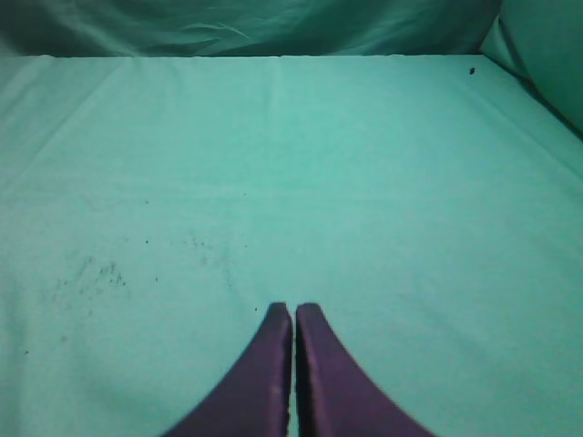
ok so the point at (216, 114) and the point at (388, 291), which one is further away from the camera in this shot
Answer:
the point at (216, 114)
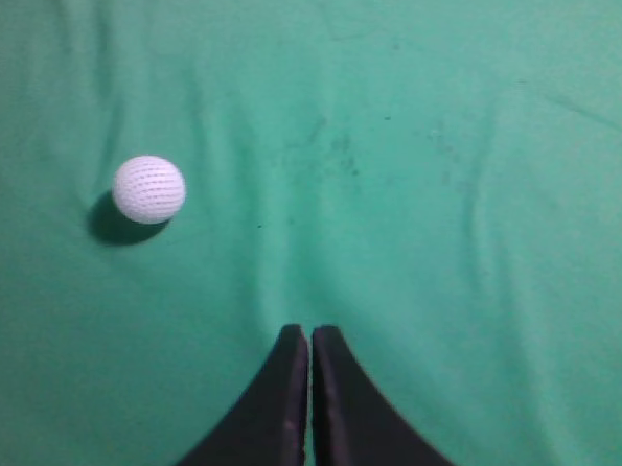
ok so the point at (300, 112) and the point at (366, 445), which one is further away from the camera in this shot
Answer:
the point at (300, 112)
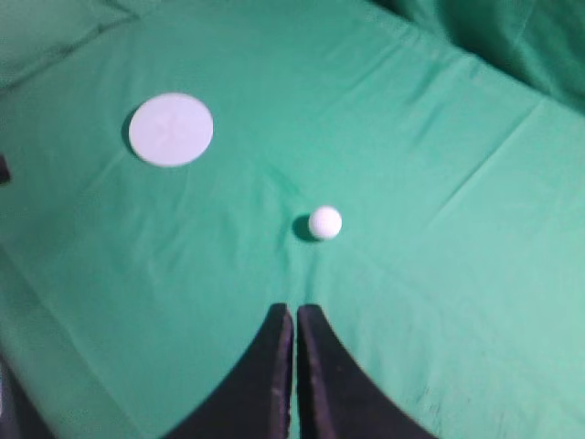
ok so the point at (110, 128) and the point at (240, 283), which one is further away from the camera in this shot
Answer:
the point at (110, 128)
